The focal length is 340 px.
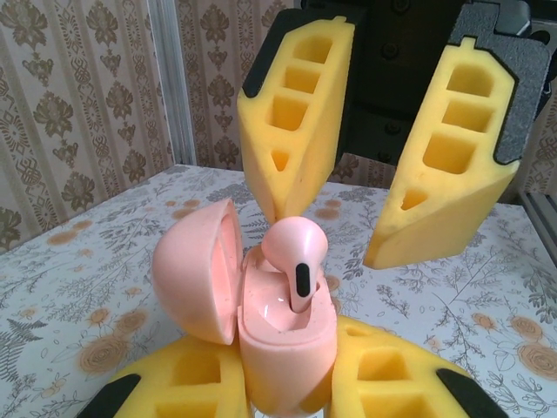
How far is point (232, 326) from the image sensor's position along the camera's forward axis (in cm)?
6.9

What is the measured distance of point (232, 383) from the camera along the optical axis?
6.1cm

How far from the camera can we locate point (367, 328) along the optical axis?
0.080 m

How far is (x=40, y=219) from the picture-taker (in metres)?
0.555

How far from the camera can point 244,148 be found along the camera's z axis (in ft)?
0.319

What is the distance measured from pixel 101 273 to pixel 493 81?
1.505ft

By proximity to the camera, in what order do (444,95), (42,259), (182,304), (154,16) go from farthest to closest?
(154,16)
(42,259)
(444,95)
(182,304)

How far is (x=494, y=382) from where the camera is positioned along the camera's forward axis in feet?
0.921

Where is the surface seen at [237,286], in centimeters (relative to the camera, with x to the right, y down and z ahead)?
(-1.0, 1.8, 8.0)

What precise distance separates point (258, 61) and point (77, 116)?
614 millimetres

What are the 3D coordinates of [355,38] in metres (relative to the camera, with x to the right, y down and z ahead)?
(0.023, -0.054, 0.107)

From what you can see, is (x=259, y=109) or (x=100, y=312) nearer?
(x=259, y=109)

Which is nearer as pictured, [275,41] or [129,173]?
[275,41]

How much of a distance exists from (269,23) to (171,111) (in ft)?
1.001

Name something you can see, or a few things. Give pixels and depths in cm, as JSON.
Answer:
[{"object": "lid", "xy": [196, 270], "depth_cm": 6.1}, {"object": "case", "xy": [278, 348], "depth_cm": 6.0}]

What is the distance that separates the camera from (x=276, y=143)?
3.53 inches

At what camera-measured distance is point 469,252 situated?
17.64 inches

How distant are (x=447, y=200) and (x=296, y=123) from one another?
4.6cm
